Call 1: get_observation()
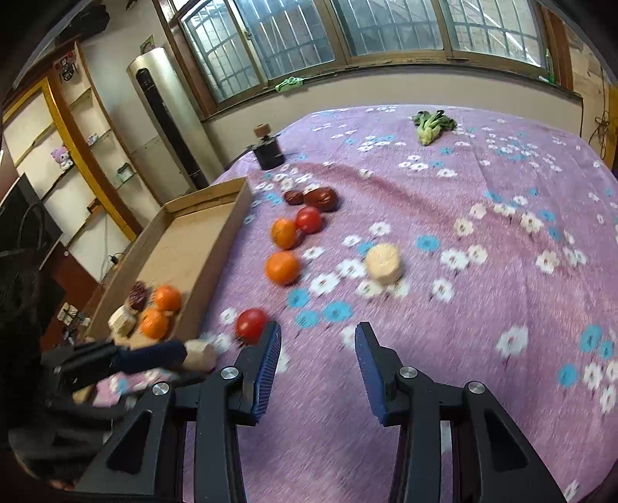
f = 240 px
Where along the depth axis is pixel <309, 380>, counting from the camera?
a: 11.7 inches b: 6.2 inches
b: 6.2 inches
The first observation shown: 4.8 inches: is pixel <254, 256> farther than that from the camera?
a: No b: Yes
b: Yes
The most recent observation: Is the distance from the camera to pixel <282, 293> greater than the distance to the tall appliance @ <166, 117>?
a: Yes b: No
b: No
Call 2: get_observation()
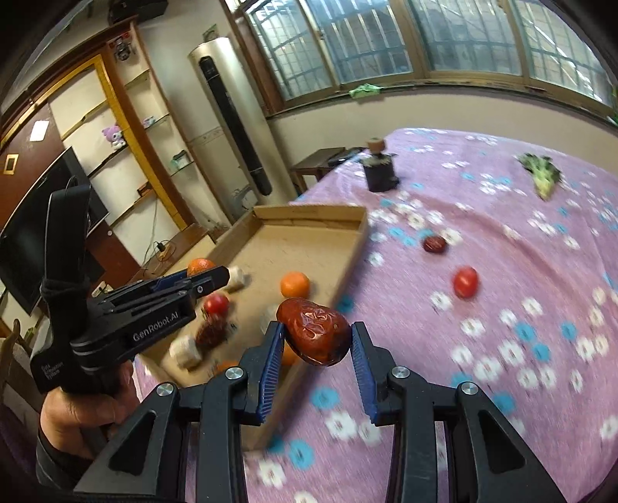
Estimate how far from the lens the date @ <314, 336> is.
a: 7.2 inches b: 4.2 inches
b: 4.2 inches
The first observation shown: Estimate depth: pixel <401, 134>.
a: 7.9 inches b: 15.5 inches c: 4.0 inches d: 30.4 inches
b: 15.5 inches
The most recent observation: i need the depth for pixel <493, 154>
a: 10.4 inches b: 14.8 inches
b: 14.8 inches
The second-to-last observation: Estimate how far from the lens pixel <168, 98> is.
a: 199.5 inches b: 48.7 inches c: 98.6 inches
b: 48.7 inches
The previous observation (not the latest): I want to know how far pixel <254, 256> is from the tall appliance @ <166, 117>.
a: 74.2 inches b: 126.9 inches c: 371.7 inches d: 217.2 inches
a: 74.2 inches
